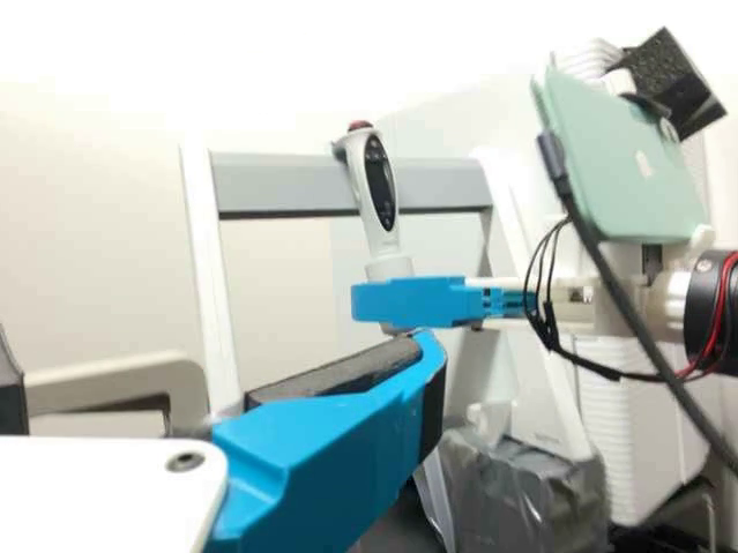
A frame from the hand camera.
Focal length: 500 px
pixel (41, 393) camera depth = 11 inches
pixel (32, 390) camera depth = 11 inches
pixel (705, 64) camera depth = 23 inches
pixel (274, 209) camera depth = 15 inches
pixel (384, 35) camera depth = 38 inches
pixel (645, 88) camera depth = 16 inches
